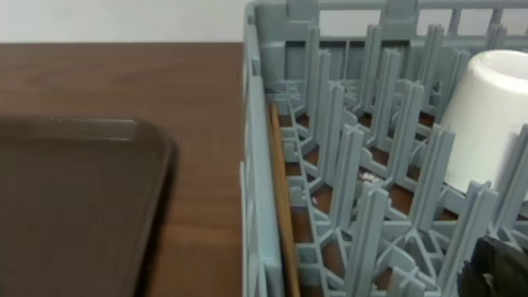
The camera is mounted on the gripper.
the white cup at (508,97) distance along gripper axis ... 19 centimeters
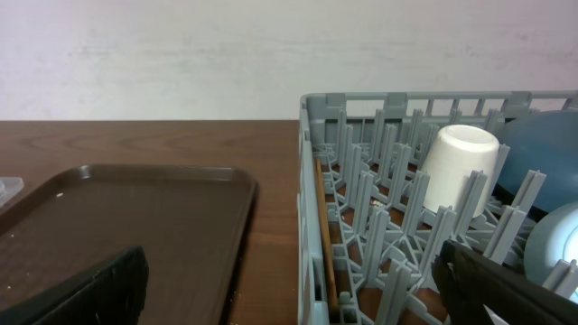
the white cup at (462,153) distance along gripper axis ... 19 centimeters
